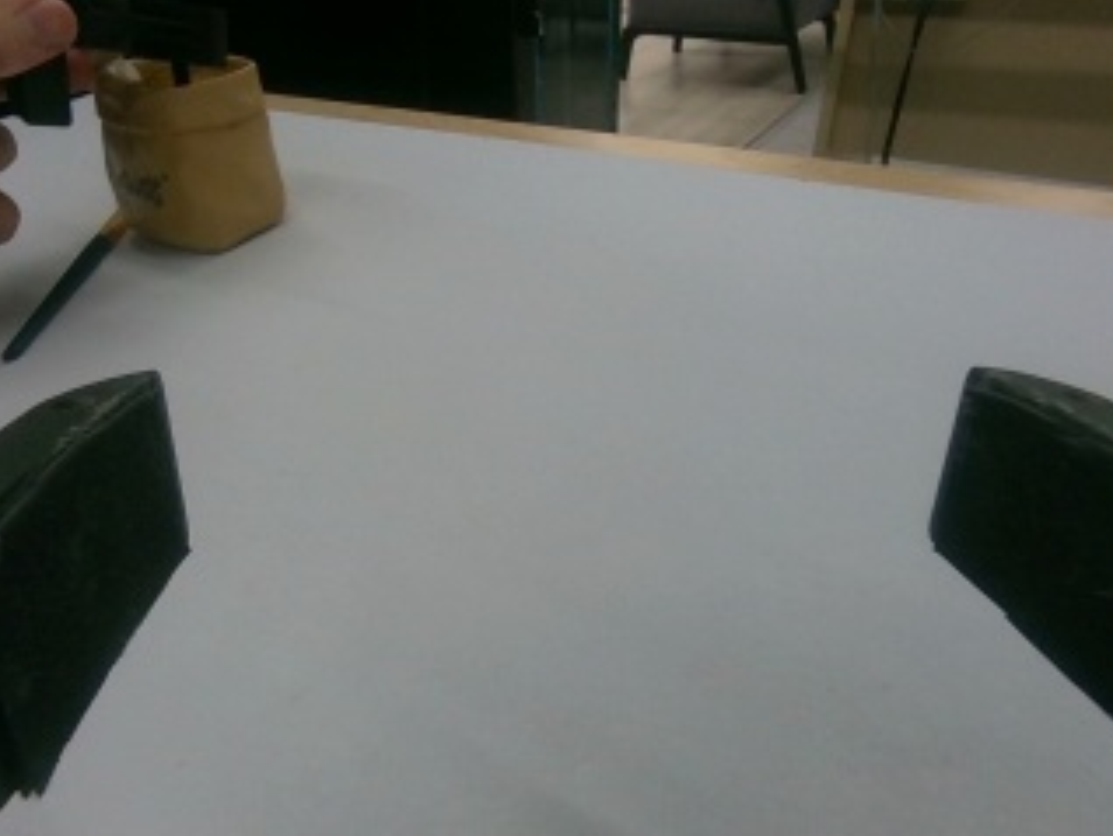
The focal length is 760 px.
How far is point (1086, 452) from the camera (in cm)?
7.2
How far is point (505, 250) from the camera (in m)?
0.356
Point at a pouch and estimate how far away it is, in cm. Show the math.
Pixel: (187, 134)
Opposite edges: (179, 84), (206, 250)
Apparent size = √((206 - 179)² + (250 - 84)²) = 168 px
Real size ≈ 7.4 cm
Distance = focal length · real size / apparent size = 760 · 7.4 / 168 = 33.5 cm
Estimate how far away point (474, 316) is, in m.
0.307
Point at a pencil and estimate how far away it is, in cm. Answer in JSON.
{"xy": [85, 267], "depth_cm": 35.7}
